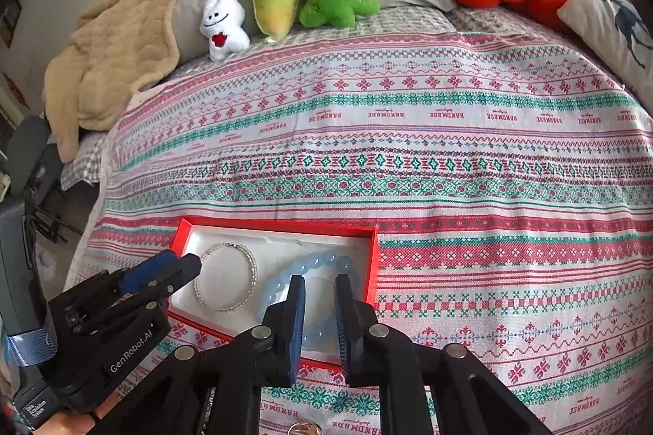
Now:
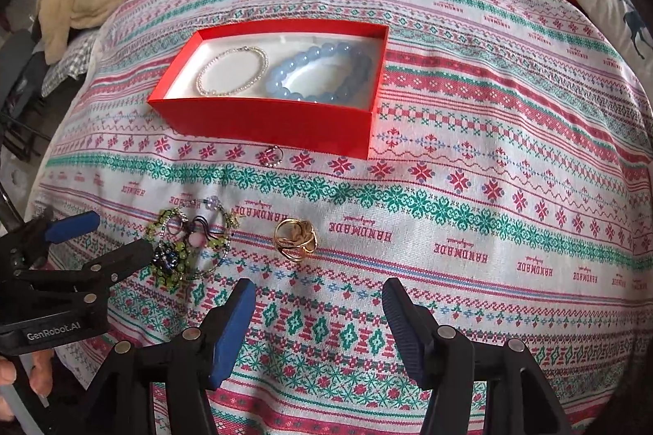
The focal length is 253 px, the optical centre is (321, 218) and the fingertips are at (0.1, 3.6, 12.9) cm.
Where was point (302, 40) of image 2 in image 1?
[286, 241]
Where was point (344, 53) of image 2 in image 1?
[331, 265]
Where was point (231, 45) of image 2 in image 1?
[220, 238]
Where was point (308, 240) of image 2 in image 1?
out of view
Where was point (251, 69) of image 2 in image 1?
[242, 278]
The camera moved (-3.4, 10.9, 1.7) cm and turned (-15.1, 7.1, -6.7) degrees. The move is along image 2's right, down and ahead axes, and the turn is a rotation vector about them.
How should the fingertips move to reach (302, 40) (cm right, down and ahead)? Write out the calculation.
Match in image 1: (286, 241)
Lens distortion: too large to triangulate
Estimated depth ≈ 16.9 cm
Right of the camera ≈ -1.6 cm
Down from the camera ≈ -14.6 cm
Offset = (right, down, depth) - fingertips = (-1.6, -14.6, 16.9) - (0.1, 3.6, 12.9) = (-1.7, -18.2, 4.0) cm
Between the fingers? no
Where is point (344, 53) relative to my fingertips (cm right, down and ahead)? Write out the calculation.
Match in image 1: (331, 265)
Lens distortion: too large to triangulate
Estimated depth ≈ 15.8 cm
Right of the camera ≈ 1.8 cm
Down from the camera ≈ -12.2 cm
Offset = (right, down, depth) - fingertips = (1.8, -12.2, 15.8) - (0.1, 3.6, 12.9) = (1.7, -15.8, 2.9) cm
Between the fingers? no
